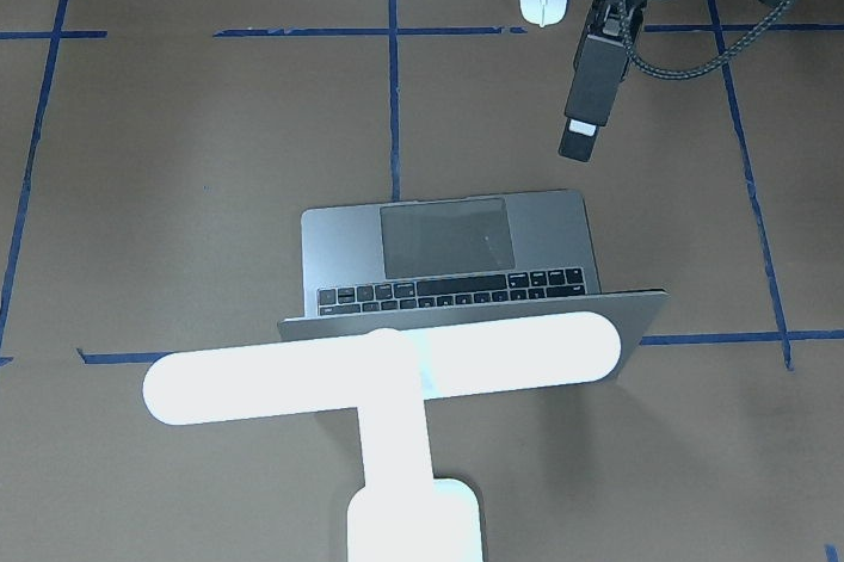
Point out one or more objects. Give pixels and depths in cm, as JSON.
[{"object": "grey laptop", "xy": [374, 267], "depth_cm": 86.0}, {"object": "white desk lamp", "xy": [419, 544], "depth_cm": 43.5}]
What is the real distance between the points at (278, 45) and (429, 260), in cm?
33.3
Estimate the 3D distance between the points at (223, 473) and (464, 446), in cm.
23.0
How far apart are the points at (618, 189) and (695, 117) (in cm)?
13.9
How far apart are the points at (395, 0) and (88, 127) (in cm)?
38.8
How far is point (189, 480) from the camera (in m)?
0.776
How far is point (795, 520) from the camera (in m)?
0.781
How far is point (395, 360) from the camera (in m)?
0.469
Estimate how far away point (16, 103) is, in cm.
92.8
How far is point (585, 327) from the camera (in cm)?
48.5
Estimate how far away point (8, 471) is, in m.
0.773
